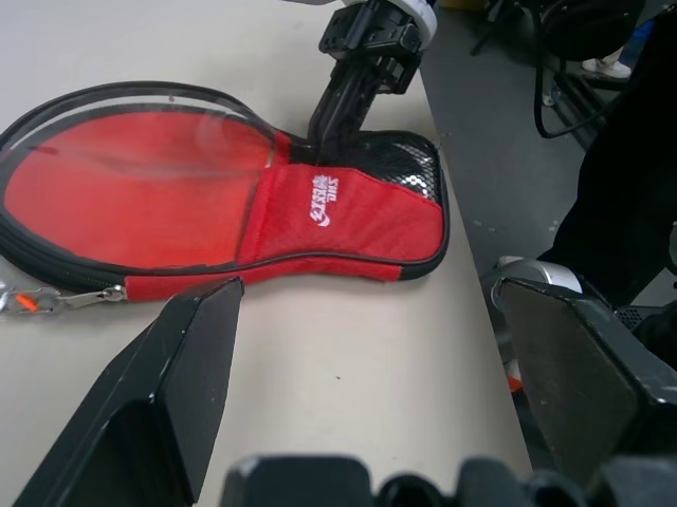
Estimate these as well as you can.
What's the distance from my viewpoint to point (381, 268)? Roughly 0.230 meters
The metal clip near (41, 302) — depth? Roughly 0.206 meters
depth check: point (37, 294) beyond point (564, 349)? Yes
How much is the distance from the metal clip near (41, 302) to point (398, 290)? Roughly 0.186 meters
how far is point (564, 349) from point (381, 268) in real life Roughly 0.155 meters
